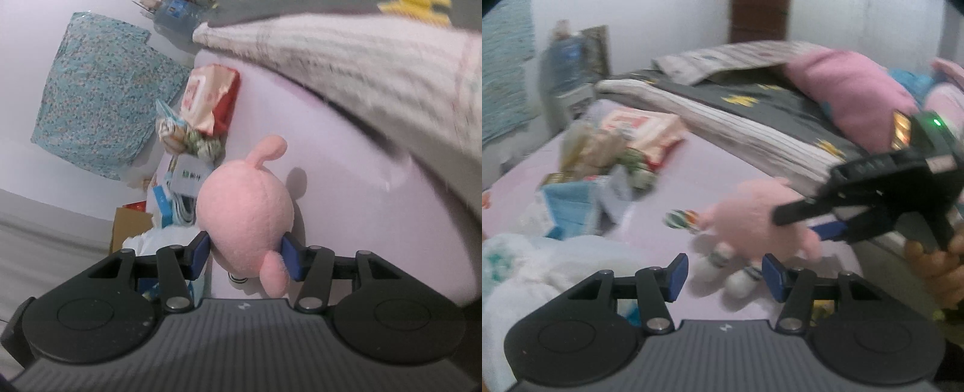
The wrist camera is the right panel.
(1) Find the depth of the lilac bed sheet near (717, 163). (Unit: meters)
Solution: 0.357
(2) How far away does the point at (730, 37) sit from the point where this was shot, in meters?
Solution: 2.249
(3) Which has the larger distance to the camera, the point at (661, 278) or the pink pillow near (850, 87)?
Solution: pink pillow near (850, 87)
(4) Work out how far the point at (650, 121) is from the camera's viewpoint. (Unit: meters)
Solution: 0.353
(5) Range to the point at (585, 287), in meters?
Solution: 0.075
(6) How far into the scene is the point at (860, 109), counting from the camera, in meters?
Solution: 0.362
